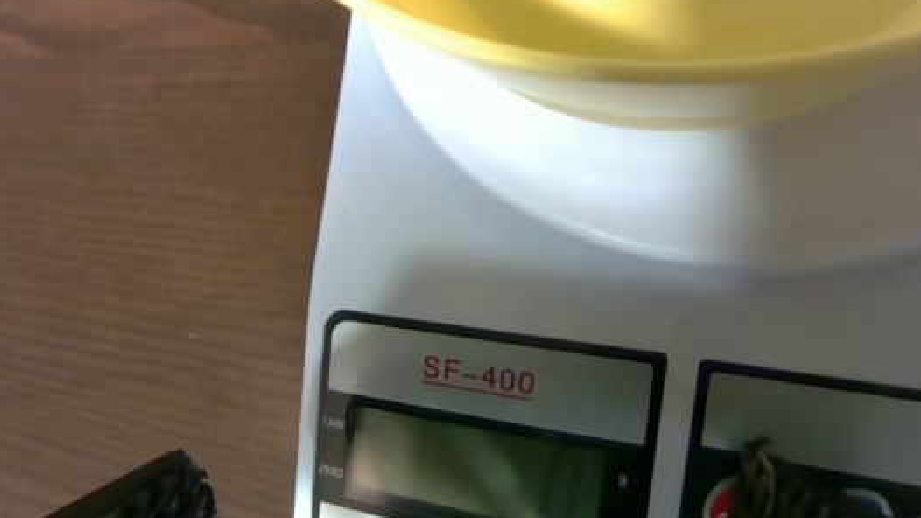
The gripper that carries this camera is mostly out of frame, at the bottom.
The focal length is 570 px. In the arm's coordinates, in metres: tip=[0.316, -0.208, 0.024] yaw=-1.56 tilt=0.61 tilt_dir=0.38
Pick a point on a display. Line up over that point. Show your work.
Display: at (470, 462)
Going straight down, the gripper lands at: (490, 473)
Gap right in the picture ≈ -0.004 m
Gap up in the picture ≈ 0.002 m
Picture right, in the arm's axes = (cos(yaw), sin(yaw)) = (cos(-1.56), sin(-1.56)) = (0.011, -1.000)
Picture up, in the arm's axes = (-sin(yaw), cos(yaw)) = (1.000, 0.011)
Move = gap right × picture right + gap up × picture up = -0.004 × (0.011, -1.000) + 0.002 × (1.000, 0.011) = (0.002, 0.004) m
New position = tip + move = (0.316, -0.208) + (0.002, 0.004) = (0.318, -0.204) m
Length of the move = √(0.002² + 0.004²) = 0.004 m
Lined up before moving (within 0.02 m)? 0.004 < 0.02, so yes
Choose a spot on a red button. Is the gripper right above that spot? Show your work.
Red button: at (718, 511)
Going straight down, the gripper lands at: (490, 473)
Gap right in the picture ≈ 0.041 m
Gap up in the picture ≈ -0.004 m
Picture right, in the arm's axes = (cos(yaw), sin(yaw)) = (cos(-1.56), sin(-1.56)) = (0.011, -1.000)
Picture up, in the arm's axes = (-sin(yaw), cos(yaw)) = (1.000, 0.011)
Move = gap right × picture right + gap up × picture up = 0.041 × (0.011, -1.000) + (-0.004) × (1.000, 0.011) = (-0.004, -0.041) m
New position = tip + move = (0.316, -0.208) + (-0.004, -0.041) = (0.312, -0.249) m
Length of the move = √((-0.004)² + (-0.041)²) = 0.041 m
Lined up (within 0.02 m)? 0.041 ≥ 0.02, so no
